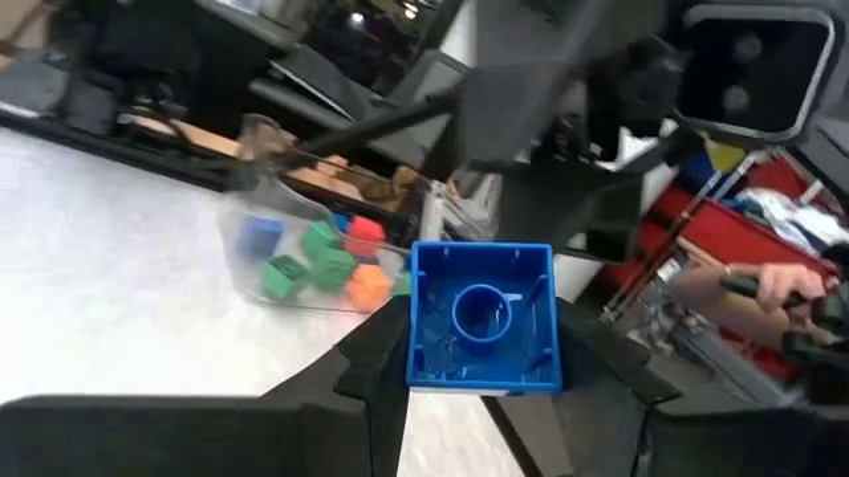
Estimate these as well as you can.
If this picture were rotated 180 degrees, would the small green cube at column 334, row 264 end up to the left or right of the small blue block at column 484, row 346? Format: JSON -> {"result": "right"}
If the arm adds an item to the right end of the row formed by the small blue block at column 484, row 346 and the green block at column 284, row 273, which one does it go next to, the small blue block at column 484, row 346 or the green block at column 284, row 273? Format: JSON -> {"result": "the small blue block"}
Comparing closeness to the camera, which of these claims is accurate: the small blue block at column 484, row 346 is nearer or the green block at column 284, row 273 is nearer? Format: JSON -> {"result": "the small blue block is nearer"}
